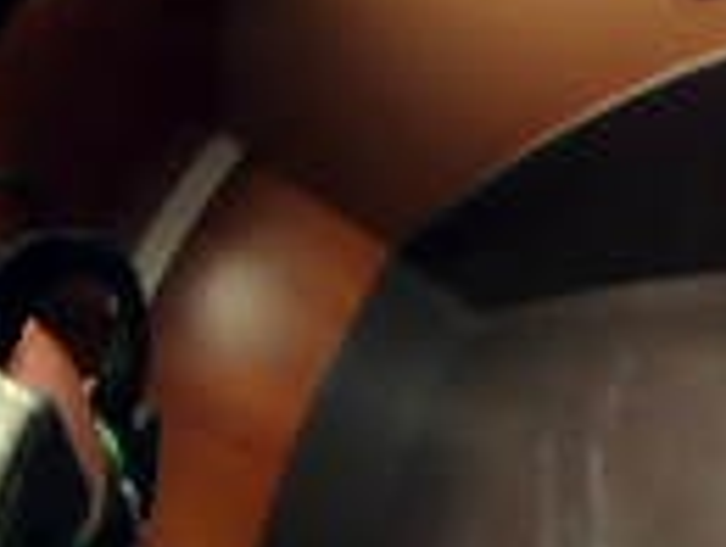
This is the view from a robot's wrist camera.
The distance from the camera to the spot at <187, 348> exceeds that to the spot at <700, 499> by 20.1 inches.
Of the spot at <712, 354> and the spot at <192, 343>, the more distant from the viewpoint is the spot at <192, 343>.
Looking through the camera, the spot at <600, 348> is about 20.2 inches away.
